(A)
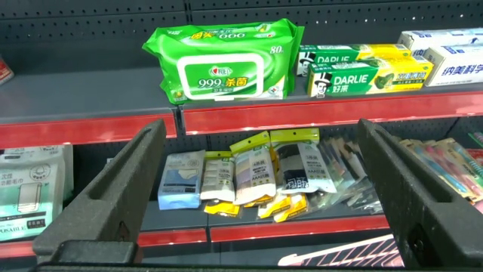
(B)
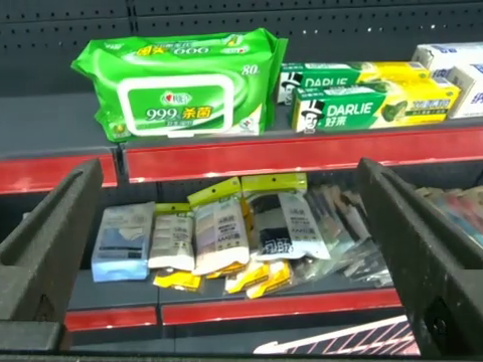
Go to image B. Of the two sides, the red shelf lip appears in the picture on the right.
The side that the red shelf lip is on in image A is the left.
